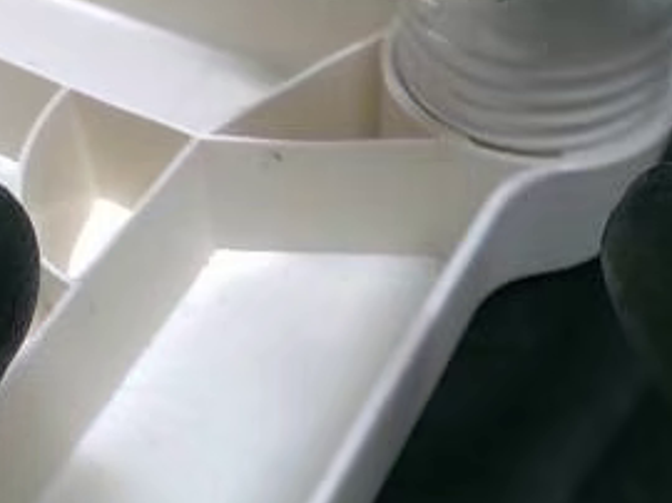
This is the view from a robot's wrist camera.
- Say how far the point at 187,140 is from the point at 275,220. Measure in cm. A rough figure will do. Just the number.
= 2
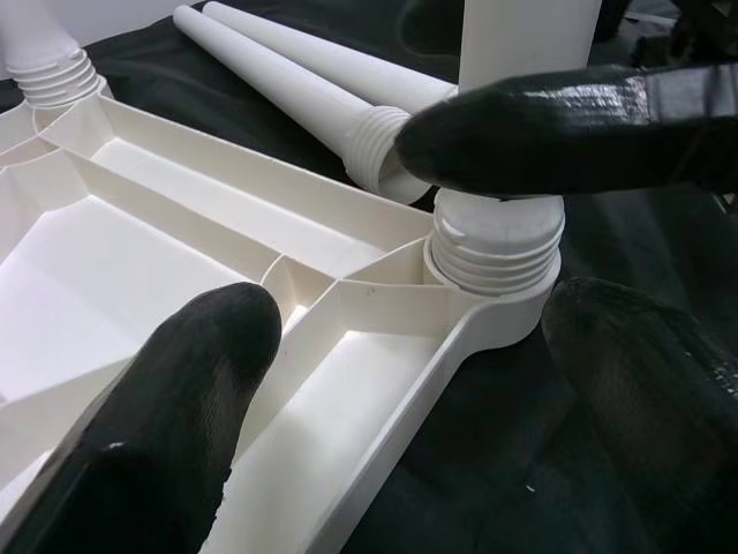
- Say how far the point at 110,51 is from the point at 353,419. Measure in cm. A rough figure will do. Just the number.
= 43
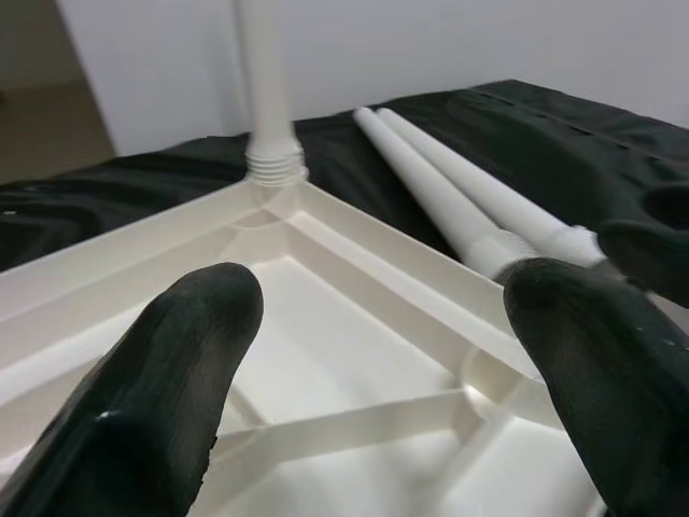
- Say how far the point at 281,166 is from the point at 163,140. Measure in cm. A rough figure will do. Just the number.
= 24
